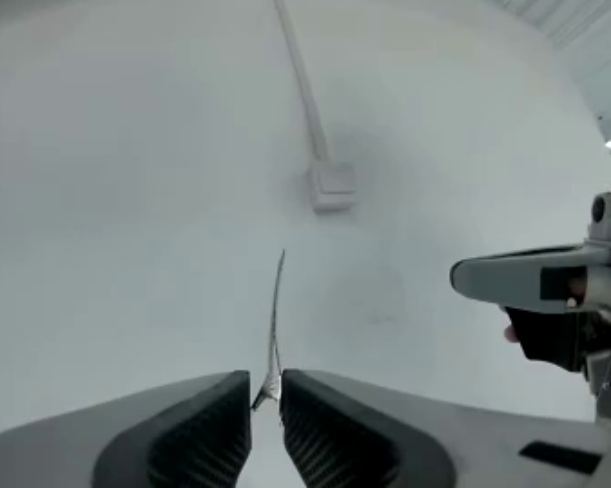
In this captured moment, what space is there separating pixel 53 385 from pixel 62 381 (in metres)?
0.021

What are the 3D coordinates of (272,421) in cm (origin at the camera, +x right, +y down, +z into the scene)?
(-4.7, 30.2, 41.5)

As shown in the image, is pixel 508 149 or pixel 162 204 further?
pixel 508 149

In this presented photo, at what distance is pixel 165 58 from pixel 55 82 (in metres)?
0.275

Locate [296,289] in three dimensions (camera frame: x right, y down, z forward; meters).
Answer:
(-0.015, 0.079, 0.475)

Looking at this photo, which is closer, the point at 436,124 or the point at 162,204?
the point at 162,204

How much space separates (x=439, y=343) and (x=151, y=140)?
2.320 ft

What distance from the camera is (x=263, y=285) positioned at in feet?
1.509

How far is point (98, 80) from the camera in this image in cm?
44.5

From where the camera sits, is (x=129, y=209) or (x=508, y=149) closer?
(x=129, y=209)

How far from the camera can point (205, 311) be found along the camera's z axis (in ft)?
1.390

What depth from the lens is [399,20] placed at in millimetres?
771

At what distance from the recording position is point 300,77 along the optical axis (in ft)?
1.910

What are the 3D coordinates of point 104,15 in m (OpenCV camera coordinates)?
(-0.522, -0.634, 0.482)

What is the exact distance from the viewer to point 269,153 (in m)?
0.516

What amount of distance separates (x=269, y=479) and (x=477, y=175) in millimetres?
831

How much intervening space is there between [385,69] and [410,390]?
2.547 ft

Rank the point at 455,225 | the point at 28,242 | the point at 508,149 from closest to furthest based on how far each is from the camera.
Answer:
1. the point at 28,242
2. the point at 455,225
3. the point at 508,149

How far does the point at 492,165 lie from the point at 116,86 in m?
0.974

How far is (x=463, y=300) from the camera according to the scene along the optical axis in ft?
1.878

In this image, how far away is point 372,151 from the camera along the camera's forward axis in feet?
1.925

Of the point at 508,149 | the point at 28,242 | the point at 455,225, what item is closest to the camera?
the point at 28,242

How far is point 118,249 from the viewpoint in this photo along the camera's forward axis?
400 mm
